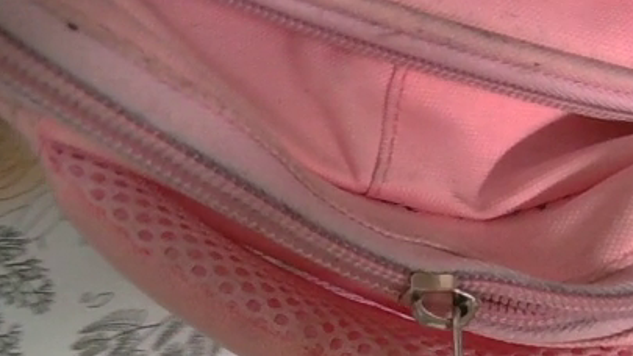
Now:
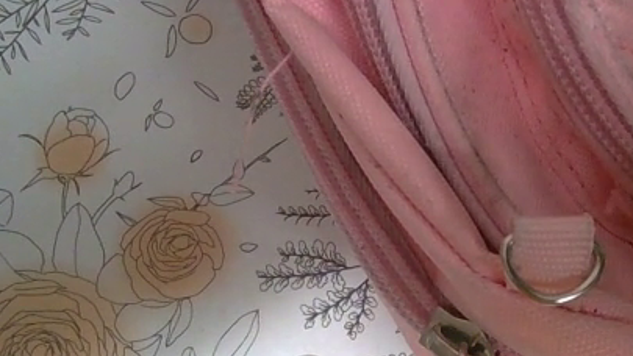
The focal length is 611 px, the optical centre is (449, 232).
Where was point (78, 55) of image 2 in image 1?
out of view
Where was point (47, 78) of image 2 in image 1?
out of view
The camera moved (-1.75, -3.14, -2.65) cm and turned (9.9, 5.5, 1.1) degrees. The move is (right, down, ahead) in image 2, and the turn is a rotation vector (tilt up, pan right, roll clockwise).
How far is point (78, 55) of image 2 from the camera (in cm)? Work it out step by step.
Same point in image 1: out of view, so can't triangulate
Estimated depth ~ 16.7 cm
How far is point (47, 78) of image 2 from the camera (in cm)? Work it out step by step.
Same point in image 1: out of view, so can't triangulate
Estimated depth ~ 16.5 cm
